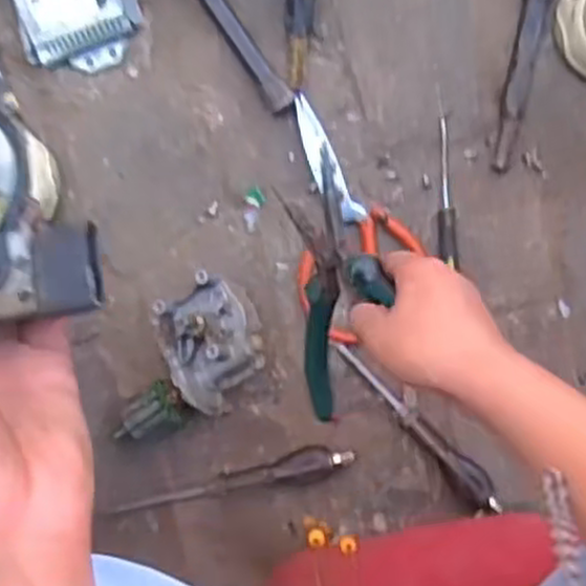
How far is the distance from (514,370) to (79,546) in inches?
8.21

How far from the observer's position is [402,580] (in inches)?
22.46

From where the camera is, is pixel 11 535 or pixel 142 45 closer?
pixel 11 535

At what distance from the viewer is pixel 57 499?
281 mm

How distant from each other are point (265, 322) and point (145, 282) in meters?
0.105

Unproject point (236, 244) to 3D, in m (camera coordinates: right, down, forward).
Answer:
(-0.046, -0.040, 0.686)

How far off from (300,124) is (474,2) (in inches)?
6.52

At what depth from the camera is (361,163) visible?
26.77 inches

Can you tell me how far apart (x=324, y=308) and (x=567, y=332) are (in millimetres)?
265

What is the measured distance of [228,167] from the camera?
67.9 centimetres

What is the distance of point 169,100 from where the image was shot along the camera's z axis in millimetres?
674

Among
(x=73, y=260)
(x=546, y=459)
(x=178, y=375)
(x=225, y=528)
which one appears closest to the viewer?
(x=73, y=260)

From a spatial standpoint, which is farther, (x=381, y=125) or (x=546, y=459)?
(x=381, y=125)

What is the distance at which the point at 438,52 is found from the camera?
2.169ft

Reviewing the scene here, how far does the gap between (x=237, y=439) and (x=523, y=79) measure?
37.7cm

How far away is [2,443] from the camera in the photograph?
0.273 m

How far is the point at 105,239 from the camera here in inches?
27.04

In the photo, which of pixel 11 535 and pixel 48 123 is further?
pixel 48 123

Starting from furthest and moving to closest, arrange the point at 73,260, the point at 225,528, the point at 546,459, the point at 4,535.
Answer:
the point at 225,528 > the point at 546,459 > the point at 73,260 > the point at 4,535

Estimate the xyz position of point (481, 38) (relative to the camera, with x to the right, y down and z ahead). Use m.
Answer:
(0.150, -0.202, 0.660)

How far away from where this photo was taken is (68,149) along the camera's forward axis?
2.222 ft

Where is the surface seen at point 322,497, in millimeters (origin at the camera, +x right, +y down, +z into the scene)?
(25, 176, 710)

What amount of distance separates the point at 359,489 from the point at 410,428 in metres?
0.071
